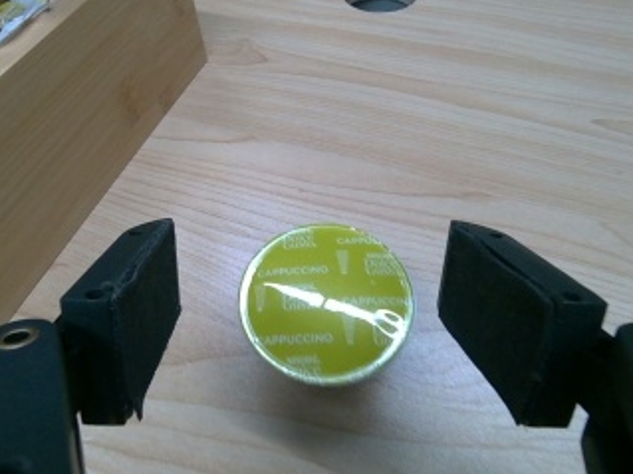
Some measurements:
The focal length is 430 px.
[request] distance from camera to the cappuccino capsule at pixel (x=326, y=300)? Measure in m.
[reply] 0.129
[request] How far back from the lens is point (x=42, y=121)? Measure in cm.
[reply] 15.3
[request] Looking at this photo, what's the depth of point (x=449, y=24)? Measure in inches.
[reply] 10.4
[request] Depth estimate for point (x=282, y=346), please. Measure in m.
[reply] 0.122
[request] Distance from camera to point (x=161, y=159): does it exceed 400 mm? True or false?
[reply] False.
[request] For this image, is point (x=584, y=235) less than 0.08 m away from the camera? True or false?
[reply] False.
